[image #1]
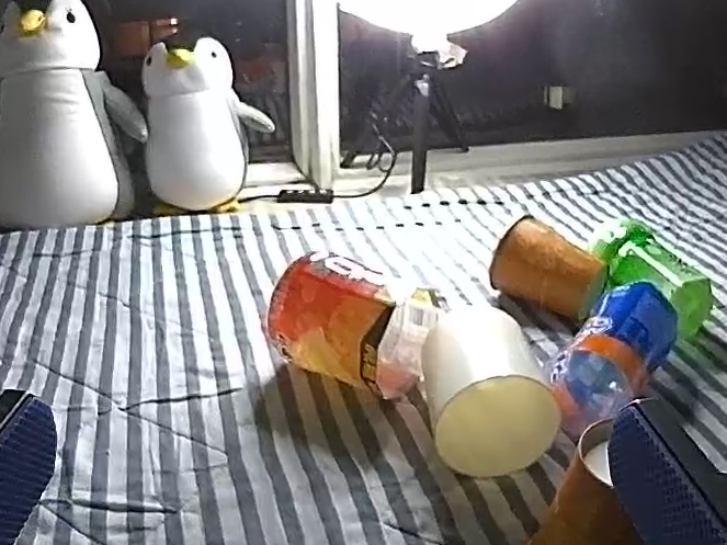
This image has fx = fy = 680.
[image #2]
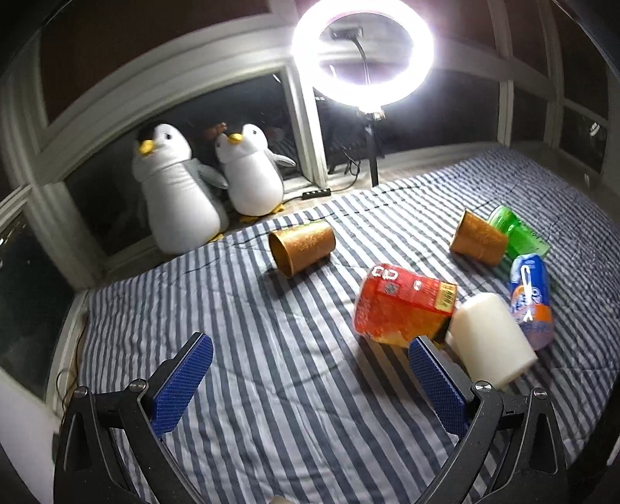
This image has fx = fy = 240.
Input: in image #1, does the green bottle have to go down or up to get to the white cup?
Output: Down.
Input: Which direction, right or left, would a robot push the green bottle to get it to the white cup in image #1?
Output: Left.
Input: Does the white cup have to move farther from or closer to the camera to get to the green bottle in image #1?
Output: Farther.
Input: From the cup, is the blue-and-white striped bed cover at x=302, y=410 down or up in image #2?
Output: Down.
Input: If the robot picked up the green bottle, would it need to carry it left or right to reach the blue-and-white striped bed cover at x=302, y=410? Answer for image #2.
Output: Left.
